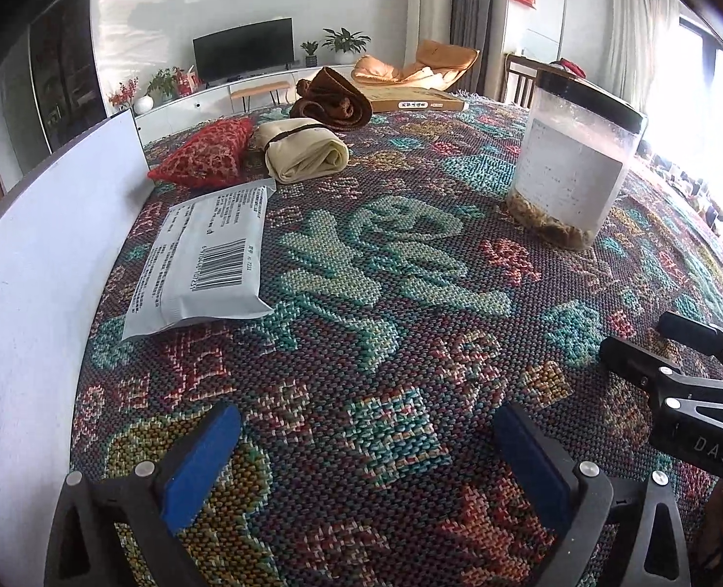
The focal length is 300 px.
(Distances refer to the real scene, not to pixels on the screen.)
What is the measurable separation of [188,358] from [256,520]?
0.081m

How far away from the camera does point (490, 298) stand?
0.149m

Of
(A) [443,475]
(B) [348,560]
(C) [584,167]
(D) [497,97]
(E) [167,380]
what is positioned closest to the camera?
(B) [348,560]

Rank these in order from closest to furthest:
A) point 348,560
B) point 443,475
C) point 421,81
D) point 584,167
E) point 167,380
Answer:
point 348,560 → point 443,475 → point 167,380 → point 584,167 → point 421,81

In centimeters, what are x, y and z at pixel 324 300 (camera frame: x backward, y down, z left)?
(-14.7, 0.3, 1.8)

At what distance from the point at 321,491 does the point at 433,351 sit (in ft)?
0.247

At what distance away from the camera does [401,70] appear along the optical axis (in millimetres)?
1668

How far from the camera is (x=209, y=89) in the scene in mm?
1892

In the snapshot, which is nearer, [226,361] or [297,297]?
[226,361]

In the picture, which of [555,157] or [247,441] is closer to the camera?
[247,441]

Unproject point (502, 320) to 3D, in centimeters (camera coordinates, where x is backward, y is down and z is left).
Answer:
(-13.9, 1.3, -7.1)

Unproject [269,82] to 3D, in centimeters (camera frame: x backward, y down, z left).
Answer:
(-203.7, -185.1, 79.9)

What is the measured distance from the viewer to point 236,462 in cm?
9.4

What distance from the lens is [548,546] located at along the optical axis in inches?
2.56

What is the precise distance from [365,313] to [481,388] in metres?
0.063

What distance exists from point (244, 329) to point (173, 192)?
0.203 meters

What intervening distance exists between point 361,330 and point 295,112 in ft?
1.088

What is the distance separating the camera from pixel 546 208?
0.173 metres

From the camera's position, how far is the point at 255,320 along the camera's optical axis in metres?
0.139

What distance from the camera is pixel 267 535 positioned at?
76mm

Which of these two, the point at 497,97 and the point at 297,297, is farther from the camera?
the point at 497,97

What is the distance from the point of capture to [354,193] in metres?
0.219

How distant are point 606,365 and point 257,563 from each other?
18.6 centimetres
